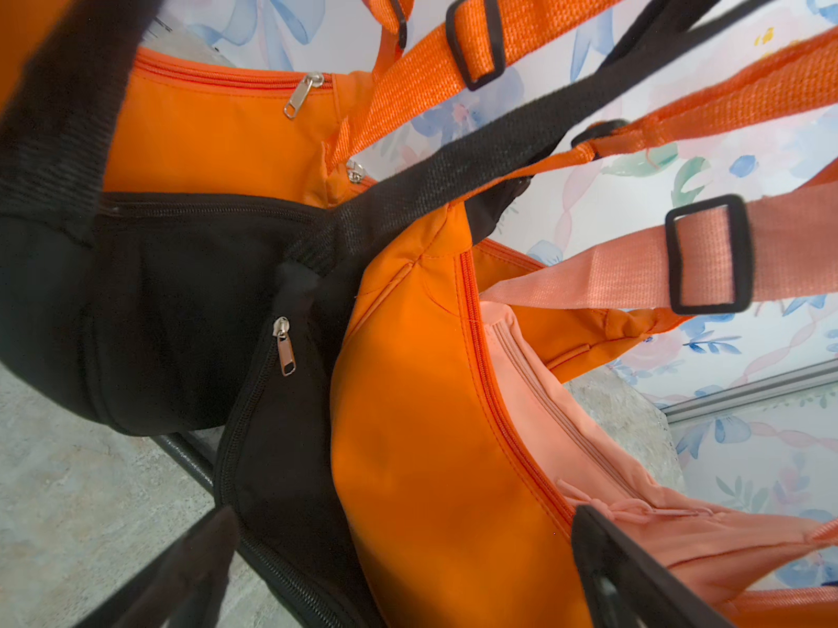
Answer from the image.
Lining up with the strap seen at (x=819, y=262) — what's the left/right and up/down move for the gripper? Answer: Right: 164 mm, then up: 44 mm.
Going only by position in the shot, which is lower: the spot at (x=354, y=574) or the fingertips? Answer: The spot at (x=354, y=574).
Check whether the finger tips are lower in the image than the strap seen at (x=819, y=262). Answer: Yes.
